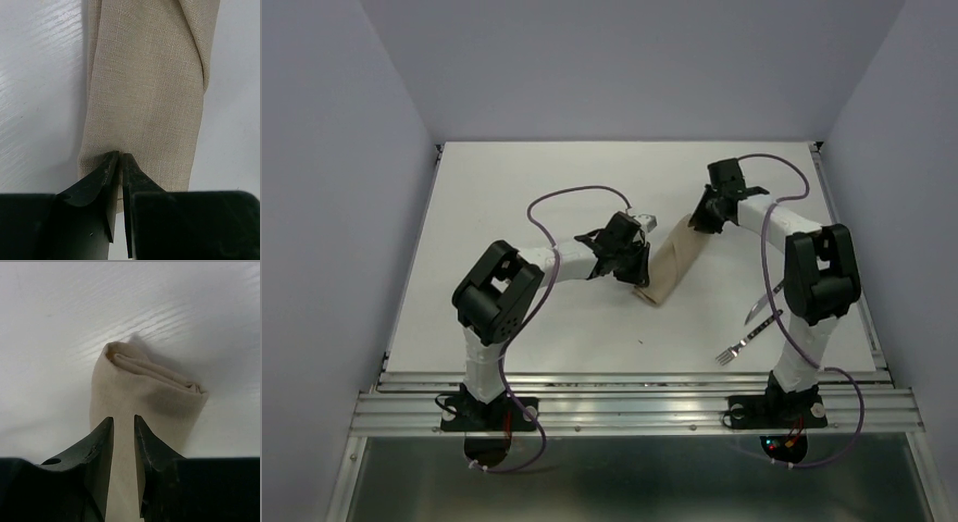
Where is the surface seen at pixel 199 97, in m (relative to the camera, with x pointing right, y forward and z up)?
(0.049, 0.150, 0.023)

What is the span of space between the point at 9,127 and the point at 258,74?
0.218 metres

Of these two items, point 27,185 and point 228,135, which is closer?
point 27,185

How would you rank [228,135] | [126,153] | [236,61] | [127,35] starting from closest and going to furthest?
[127,35]
[126,153]
[236,61]
[228,135]

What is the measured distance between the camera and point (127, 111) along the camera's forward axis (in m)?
0.142

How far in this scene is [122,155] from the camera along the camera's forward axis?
0.138 metres

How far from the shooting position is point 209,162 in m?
0.209

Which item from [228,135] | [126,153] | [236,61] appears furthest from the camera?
[228,135]

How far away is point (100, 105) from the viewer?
0.132 meters

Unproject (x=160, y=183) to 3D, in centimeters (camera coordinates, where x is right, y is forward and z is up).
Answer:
(2.2, 15.3, -3.9)

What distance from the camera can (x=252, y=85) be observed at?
20.5 cm

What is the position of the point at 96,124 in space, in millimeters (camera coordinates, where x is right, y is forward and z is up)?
(-21, 134, 3)

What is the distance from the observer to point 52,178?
14.4 cm

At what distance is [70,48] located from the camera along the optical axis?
12.7 cm

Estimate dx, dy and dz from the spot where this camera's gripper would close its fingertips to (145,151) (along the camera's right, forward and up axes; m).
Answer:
(0.018, 0.002, 0.003)

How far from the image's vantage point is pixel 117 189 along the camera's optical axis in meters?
0.082

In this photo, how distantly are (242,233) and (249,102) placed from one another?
0.211 metres

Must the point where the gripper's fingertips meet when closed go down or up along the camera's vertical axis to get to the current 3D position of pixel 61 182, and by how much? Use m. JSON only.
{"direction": "down", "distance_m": 0.019}

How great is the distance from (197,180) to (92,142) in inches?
4.85

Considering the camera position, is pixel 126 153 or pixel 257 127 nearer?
pixel 126 153

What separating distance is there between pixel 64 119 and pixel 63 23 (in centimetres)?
5.7

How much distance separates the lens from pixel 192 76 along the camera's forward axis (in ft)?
0.478

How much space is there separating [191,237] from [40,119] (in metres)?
0.122

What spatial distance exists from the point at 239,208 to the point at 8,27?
0.131 meters

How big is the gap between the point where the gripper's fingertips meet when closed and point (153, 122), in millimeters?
33

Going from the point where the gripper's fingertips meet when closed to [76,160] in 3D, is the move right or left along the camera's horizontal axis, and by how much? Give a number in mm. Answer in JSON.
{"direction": "left", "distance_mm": 31}

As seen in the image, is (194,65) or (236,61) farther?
(236,61)
